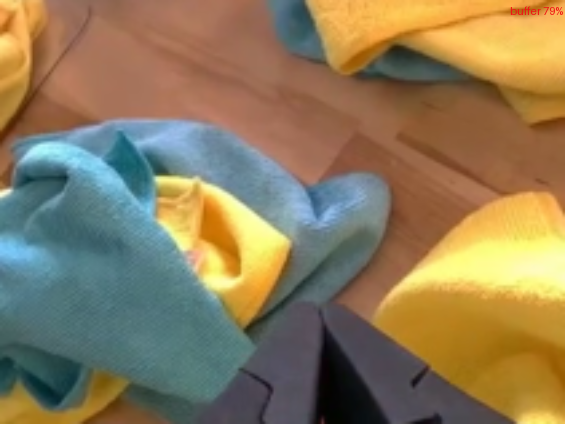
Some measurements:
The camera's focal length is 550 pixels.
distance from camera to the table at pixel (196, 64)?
~37.6 cm

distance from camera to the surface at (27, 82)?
~44.9 cm

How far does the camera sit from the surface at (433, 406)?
~6.5 cm

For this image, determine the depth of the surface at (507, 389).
~19.9 cm

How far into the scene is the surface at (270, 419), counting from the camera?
~6.1 cm

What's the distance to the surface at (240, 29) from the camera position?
~36.8 cm

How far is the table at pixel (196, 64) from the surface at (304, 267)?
~19.3 cm

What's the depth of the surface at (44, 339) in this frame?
~23.3 cm

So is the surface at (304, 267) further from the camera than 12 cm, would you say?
Yes

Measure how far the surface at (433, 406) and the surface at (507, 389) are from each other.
~15.5 cm

